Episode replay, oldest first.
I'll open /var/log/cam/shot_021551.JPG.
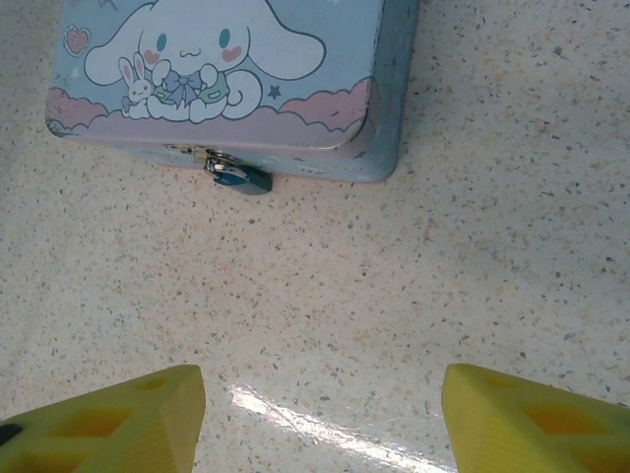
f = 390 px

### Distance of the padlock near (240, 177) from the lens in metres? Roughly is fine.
0.21

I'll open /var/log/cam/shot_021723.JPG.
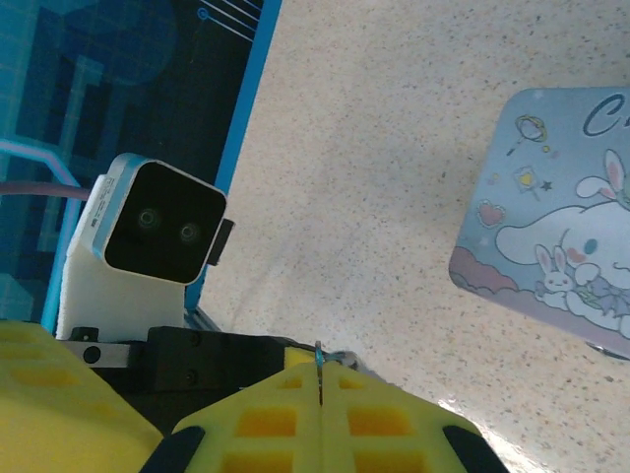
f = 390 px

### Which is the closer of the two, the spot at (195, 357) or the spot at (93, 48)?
spot at (195, 357)

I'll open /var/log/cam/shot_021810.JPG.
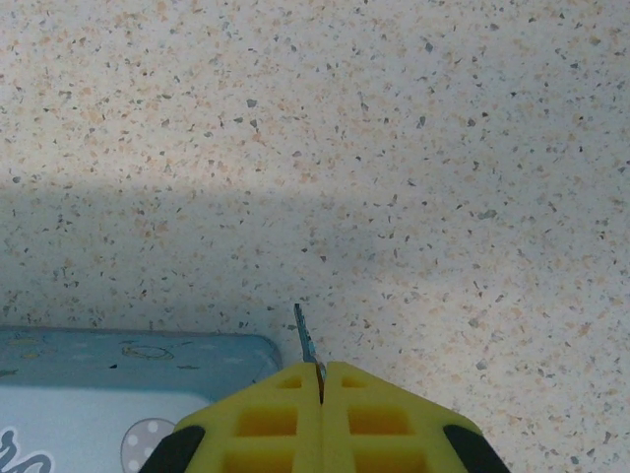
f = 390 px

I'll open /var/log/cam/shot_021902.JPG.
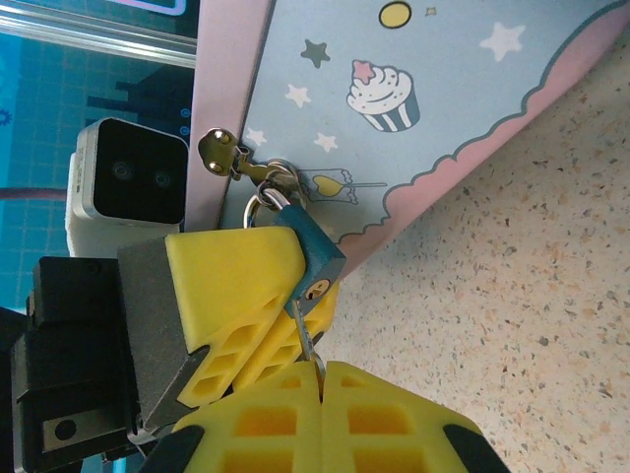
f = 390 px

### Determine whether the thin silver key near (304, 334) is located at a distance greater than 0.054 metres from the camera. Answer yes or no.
Yes

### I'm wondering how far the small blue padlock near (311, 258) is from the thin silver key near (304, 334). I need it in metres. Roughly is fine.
0.02

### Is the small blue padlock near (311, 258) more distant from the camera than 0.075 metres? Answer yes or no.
Yes

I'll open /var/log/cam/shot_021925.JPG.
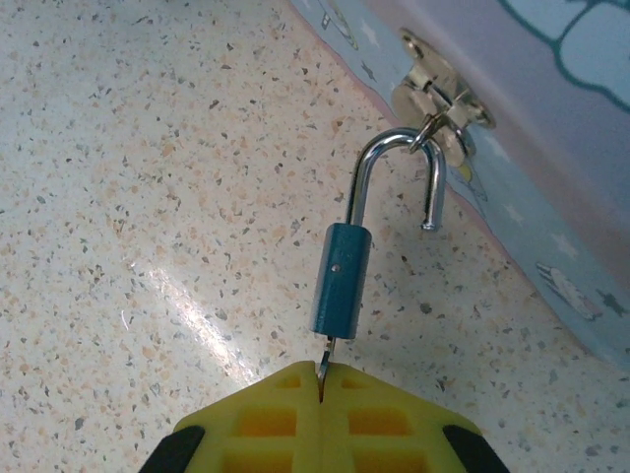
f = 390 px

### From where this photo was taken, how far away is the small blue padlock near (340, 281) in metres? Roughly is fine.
0.08

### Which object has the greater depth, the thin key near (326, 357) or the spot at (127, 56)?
spot at (127, 56)

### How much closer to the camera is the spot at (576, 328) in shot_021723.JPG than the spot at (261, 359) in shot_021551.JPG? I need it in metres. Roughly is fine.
0.03

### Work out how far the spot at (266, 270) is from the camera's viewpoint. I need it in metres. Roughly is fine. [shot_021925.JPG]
0.14

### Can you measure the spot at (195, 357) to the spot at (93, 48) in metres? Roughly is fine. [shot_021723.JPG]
0.59

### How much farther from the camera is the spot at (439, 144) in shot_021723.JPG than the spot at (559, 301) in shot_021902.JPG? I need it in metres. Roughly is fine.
0.23

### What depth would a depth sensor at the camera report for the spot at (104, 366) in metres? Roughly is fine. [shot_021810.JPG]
0.10

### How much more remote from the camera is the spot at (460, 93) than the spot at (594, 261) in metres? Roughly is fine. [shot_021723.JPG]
0.16

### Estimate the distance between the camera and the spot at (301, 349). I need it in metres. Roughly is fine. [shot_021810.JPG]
0.16

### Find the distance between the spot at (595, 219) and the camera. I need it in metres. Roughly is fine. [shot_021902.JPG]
0.12

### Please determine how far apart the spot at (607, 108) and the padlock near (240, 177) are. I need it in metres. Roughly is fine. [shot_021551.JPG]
0.18

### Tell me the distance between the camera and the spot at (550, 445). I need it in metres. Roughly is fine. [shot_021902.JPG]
0.13

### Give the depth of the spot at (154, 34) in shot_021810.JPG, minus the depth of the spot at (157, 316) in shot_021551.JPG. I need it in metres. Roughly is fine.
-0.09

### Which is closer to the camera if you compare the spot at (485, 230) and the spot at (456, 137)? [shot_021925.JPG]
spot at (456, 137)

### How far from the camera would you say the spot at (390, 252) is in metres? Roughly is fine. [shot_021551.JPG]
0.20

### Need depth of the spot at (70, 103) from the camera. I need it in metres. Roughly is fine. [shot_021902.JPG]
0.69

